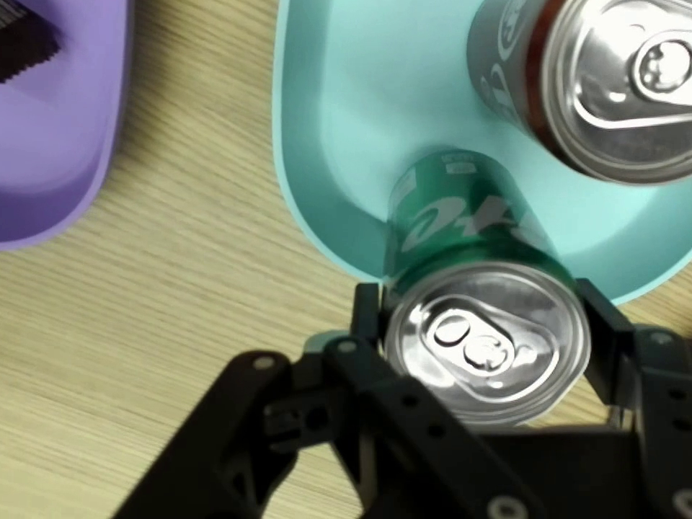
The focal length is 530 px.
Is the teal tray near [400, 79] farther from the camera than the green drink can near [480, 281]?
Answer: yes
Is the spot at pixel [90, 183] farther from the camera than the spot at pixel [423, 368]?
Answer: yes
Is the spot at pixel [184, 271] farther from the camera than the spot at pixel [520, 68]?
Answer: yes
